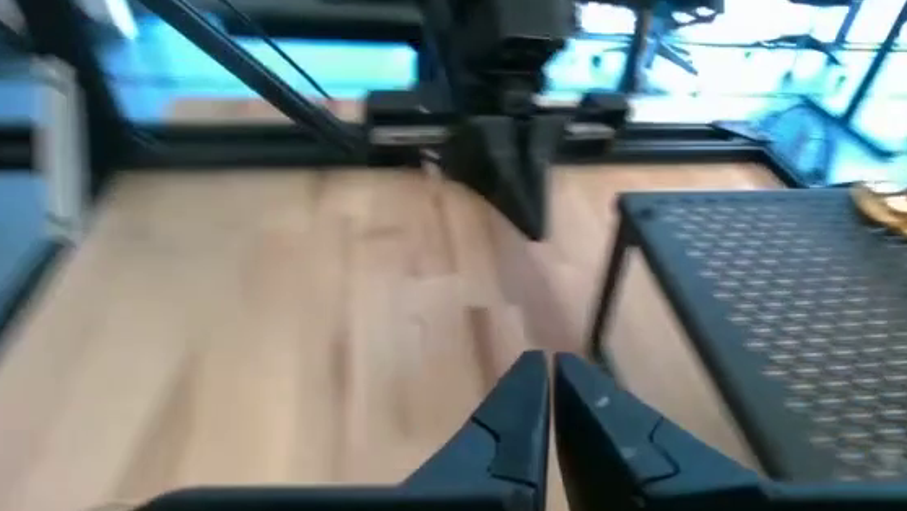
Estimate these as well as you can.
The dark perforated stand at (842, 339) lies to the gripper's right.
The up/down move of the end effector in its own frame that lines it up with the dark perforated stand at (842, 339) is 2.1 inches down.
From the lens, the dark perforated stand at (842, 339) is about 9.5 inches away.
